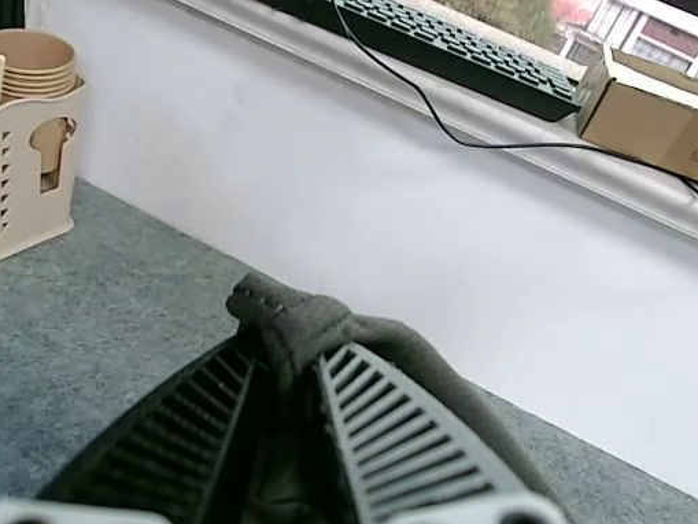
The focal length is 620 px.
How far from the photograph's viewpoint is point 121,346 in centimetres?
49.6

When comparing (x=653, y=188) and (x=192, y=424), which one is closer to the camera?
(x=192, y=424)

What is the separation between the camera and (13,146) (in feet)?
1.539

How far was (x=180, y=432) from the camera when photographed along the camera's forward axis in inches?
3.72

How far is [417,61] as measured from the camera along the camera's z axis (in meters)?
0.500

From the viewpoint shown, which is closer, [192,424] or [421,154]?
[192,424]

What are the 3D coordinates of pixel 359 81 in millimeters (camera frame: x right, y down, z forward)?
(9, -149, 512)

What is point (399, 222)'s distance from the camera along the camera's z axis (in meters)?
0.570

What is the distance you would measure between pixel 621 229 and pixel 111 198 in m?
0.472

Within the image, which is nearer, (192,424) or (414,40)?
(192,424)

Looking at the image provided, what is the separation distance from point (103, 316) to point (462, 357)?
336mm

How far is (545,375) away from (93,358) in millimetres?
403

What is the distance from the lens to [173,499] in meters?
0.083

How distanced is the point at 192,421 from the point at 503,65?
1.558 ft

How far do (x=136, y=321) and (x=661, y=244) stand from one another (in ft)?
1.418

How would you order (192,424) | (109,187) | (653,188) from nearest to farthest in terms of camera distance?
(192,424), (653,188), (109,187)

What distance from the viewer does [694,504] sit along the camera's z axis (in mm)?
613

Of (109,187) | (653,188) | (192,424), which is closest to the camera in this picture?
(192,424)

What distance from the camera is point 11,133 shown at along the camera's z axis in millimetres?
461

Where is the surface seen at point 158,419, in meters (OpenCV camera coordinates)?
(-0.029, 0.024, 0.096)

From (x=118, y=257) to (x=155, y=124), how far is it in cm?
13.7

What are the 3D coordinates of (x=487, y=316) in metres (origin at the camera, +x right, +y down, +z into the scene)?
(0.127, 0.050, 0.591)

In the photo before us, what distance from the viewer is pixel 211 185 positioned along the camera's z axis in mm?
610
